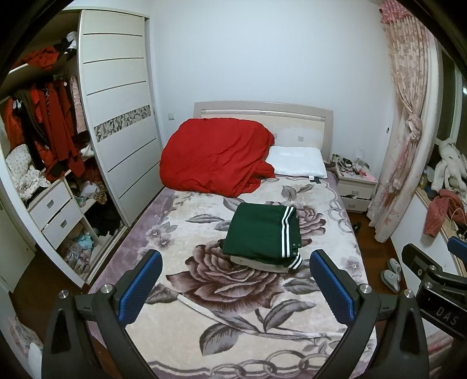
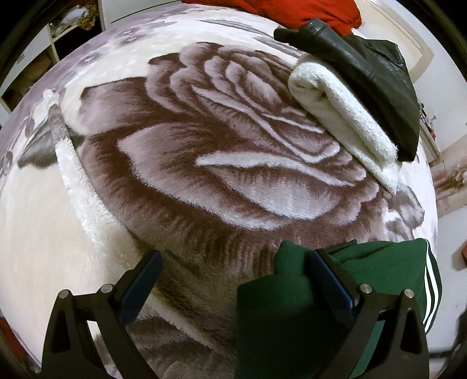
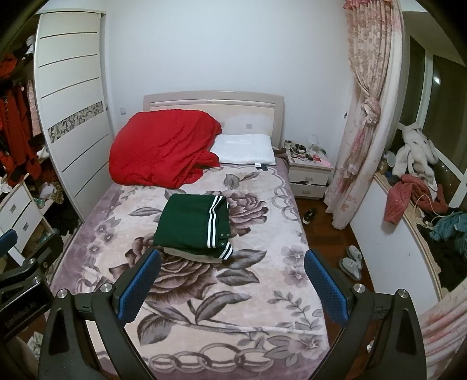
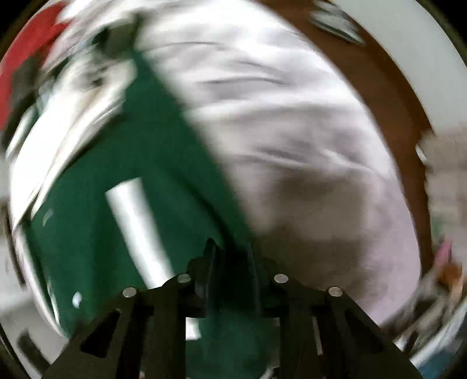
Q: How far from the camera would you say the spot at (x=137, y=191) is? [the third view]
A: The camera is 119.7 cm from the spot at (x=137, y=191).
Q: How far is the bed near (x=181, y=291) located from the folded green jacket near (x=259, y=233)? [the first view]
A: My estimate is 39.8 cm.
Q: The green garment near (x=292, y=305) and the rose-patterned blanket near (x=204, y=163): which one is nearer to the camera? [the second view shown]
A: the green garment
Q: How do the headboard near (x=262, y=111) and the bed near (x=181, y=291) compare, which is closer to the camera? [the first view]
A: The bed is the nearer one.
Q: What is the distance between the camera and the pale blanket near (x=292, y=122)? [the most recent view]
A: That's 14.2 cm.
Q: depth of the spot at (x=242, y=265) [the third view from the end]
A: Looks like 14.7 cm.
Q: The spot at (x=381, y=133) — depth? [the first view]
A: Depth: 125.3 cm.
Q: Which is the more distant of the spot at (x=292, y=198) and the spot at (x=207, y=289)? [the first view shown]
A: The spot at (x=292, y=198) is further away.
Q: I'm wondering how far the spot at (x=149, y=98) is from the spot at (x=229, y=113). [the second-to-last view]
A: I'd say 74.3 cm.
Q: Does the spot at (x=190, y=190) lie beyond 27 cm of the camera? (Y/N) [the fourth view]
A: N.
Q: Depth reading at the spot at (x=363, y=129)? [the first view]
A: Roughly 129.9 cm from the viewpoint.
